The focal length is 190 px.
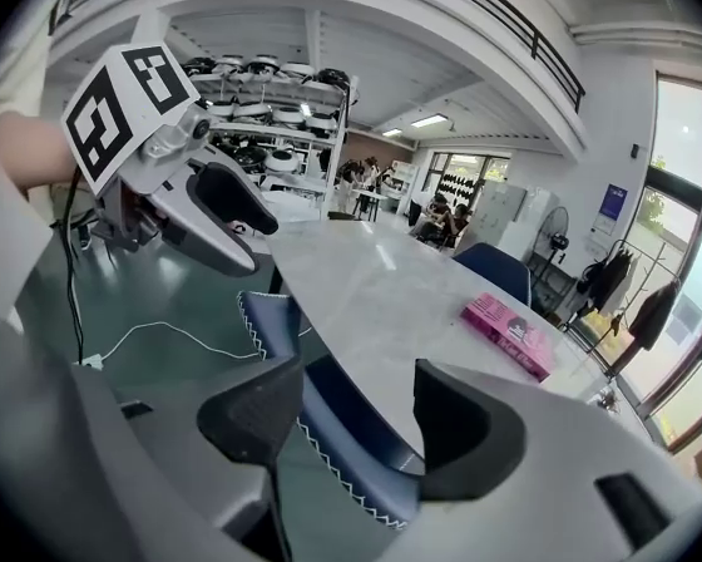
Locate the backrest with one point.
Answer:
(337, 445)

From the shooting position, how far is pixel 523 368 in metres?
0.31

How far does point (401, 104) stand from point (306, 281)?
467.9 cm

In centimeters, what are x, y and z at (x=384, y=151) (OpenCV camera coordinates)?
(96.0, -385.7, 483.7)

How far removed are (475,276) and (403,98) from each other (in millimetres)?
4126

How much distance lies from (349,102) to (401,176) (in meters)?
4.53

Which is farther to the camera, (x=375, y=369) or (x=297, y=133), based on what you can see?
(x=297, y=133)

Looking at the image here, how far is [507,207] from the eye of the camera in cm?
259.3

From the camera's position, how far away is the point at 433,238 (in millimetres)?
3476

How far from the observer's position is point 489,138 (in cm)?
300.9

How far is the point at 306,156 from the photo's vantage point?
5.43 metres

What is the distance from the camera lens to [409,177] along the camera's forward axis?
4.97 metres

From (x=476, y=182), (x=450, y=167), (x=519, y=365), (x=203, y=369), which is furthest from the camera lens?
(x=450, y=167)

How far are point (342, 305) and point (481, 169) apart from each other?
17.689ft

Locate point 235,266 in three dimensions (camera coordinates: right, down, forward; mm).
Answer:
(-90, -10, 135)

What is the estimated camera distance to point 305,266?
0.46 metres

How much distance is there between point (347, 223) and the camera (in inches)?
33.38

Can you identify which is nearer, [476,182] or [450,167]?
[476,182]
